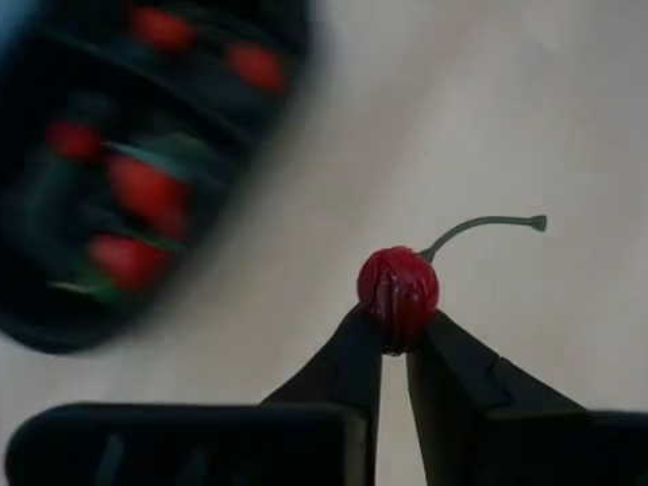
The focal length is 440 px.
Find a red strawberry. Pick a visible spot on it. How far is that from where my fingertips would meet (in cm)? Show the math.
Where the fingertips would meet: at (392, 323), depth ≈ 11.0 cm
Red strawberry: at (130, 261), depth ≈ 21.9 cm
Ahead = object depth - fingertip depth = 21.9 - 11.0 = 10.9 cm
Right of the fingertips ≈ -12.2 cm
Down from the fingertips ≈ -1.2 cm
Total distance = √(ahead² + right² + down²) = √(10.9² + (-12.2)² + (-1.2)²) = 16.4 cm
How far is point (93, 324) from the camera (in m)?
0.20
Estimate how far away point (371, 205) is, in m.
0.26
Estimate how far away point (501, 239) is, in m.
0.25
